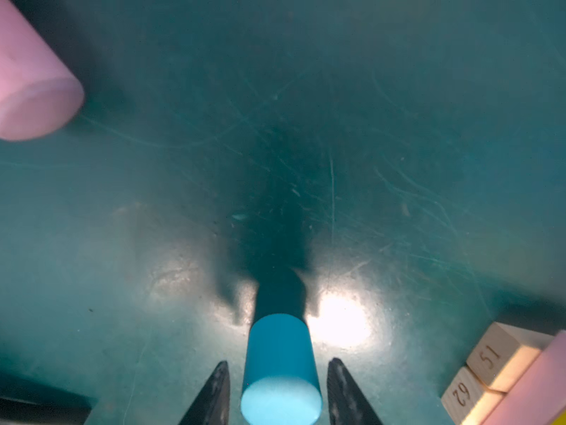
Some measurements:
### the camera and the spot at (68, 301) more than 0.2 metres apart?
no

### how far is the spot at (367, 267) from the spot at (484, 323) in real life
(Unit: m) Just the number.
0.065

### What is the depth value of the spot at (35, 15) in m? Just the number.
0.075

### Find the real distance, not the image one, between the spot at (35, 15) and the spot at (99, 16). (Unit: m) Just the number.
0.018

### Distance from the spot at (32, 240) to the spot at (68, 301) in m? Just the number.
0.028

